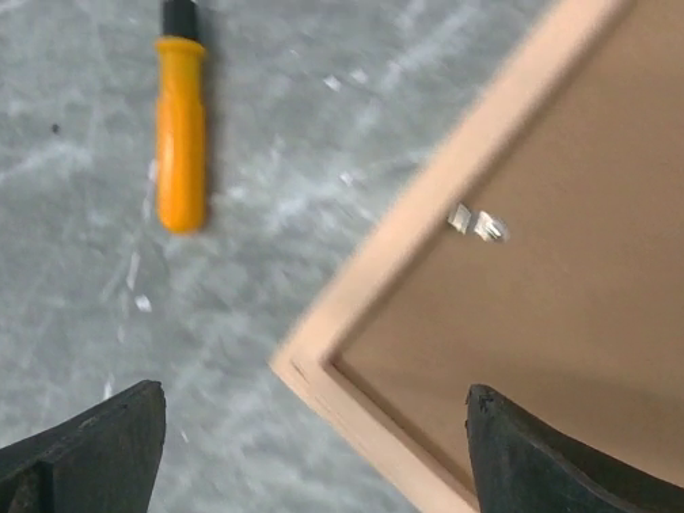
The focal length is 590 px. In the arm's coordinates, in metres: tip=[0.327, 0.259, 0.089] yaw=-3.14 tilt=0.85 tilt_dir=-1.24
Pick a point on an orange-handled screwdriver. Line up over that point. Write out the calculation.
Orange-handled screwdriver: at (179, 44)
Going straight down, the gripper lands at: (387, 361)
Offset right in the image ≈ -0.078 m
Offset up in the image ≈ 0.118 m
Image right, in the arm's axes = (cos(yaw), sin(yaw)) = (cos(-3.14), sin(-3.14)) = (-1.000, -0.002)
Image up, in the arm's axes = (-sin(yaw), cos(yaw)) = (0.002, -1.000)
Move = offset right × image right + offset up × image up = -0.078 × (-1.000, -0.002) + 0.118 × (0.002, -1.000) = (0.078, -0.118) m
Goal = tip + move = (0.327, 0.259) + (0.078, -0.118) = (0.405, 0.141) m
Distance to move = √(0.078² + (-0.118)²) = 0.141 m
Lined up before moving (within 0.02 m)? 0.141 ≥ 0.02, so no
